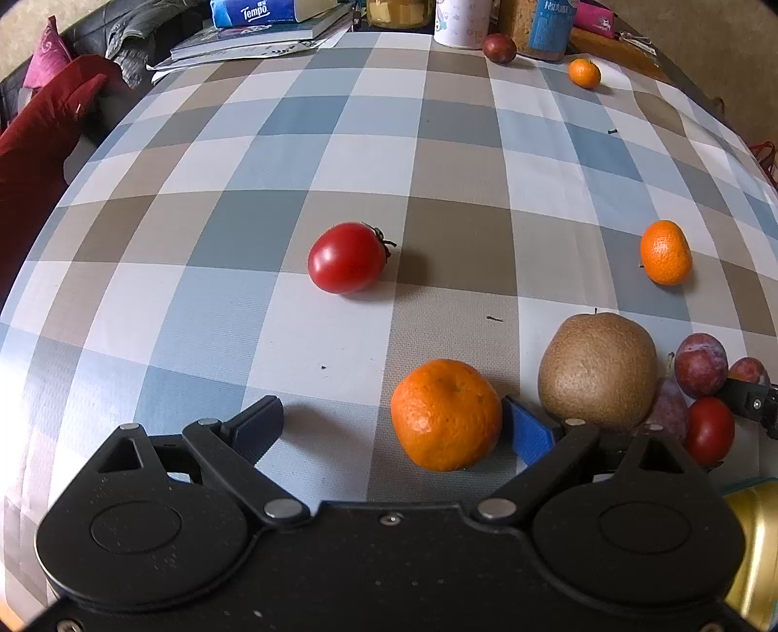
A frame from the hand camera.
* **closer one (the plum, the red tomato):** red tomato
* **the red tomato width (centimeters):** 3.5
* **the small mandarin depth from viewpoint (centimeters):** 29.0
* **farthest of the white cup and the brown kiwi-like fruit:** white cup
* **sensor-to-checked tablecloth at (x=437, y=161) distance (centimeters):** 23.3
